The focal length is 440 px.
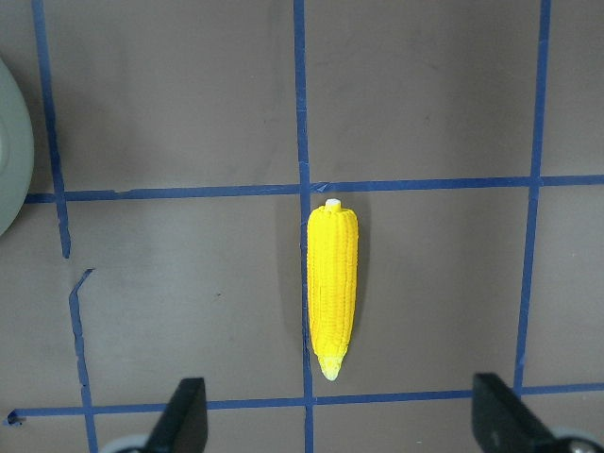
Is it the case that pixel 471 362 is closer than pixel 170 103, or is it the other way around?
pixel 170 103

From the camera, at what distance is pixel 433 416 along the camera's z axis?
499 mm

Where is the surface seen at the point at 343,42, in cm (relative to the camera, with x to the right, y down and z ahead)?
(3.9, -17.7, 41.8)

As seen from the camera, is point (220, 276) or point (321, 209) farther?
point (220, 276)

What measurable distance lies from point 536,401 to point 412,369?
15.2 cm

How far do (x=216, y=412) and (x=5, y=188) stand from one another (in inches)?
12.29

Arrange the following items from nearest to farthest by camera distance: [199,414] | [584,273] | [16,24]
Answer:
[199,414], [16,24], [584,273]

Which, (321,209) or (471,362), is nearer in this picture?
(321,209)

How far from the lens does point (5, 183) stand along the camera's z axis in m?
0.393

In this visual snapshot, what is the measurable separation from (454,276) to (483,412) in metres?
0.347

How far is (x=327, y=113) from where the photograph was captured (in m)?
0.431

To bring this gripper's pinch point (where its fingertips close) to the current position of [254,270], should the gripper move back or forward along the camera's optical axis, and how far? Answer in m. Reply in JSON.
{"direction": "forward", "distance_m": 0.298}

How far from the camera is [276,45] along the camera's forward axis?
417 millimetres

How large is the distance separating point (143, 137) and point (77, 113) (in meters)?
0.066

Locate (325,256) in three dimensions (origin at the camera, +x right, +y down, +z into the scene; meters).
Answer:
(0.020, 0.026, 0.410)

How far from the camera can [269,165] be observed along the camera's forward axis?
438 mm

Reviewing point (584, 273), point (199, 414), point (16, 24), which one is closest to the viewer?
point (199, 414)

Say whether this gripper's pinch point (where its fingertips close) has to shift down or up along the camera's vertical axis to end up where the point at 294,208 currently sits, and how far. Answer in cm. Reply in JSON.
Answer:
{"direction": "up", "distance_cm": 7.8}

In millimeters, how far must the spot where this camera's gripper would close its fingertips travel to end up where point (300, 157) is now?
306

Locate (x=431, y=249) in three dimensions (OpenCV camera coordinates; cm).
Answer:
(13.5, 2.3, 46.1)

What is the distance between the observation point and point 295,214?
44.9 centimetres

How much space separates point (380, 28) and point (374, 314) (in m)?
0.289

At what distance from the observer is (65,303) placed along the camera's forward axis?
0.459 meters

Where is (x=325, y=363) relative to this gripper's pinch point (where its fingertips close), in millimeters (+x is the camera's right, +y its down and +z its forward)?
(10, 80, 285)

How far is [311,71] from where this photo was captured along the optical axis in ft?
1.386

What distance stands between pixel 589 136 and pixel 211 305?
42.6cm

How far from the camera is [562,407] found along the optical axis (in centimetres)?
50.2
